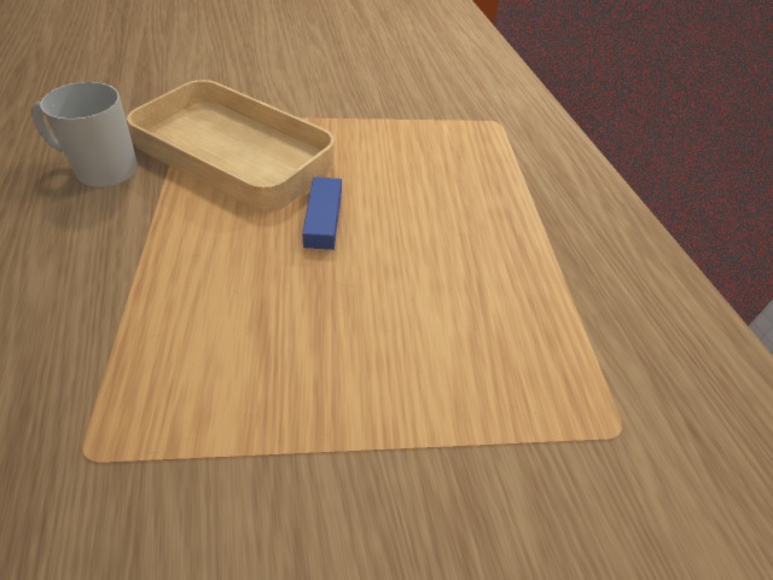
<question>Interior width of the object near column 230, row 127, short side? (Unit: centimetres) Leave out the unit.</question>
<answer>12.0</answer>
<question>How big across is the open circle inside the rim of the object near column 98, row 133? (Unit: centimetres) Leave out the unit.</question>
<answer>6.9</answer>
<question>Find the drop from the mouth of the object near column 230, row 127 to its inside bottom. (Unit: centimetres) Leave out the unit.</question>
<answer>2.8</answer>
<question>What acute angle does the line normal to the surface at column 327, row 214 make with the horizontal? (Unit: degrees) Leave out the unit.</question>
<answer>90</answer>
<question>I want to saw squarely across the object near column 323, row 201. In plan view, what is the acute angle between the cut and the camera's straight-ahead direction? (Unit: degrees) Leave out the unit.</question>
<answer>89</answer>
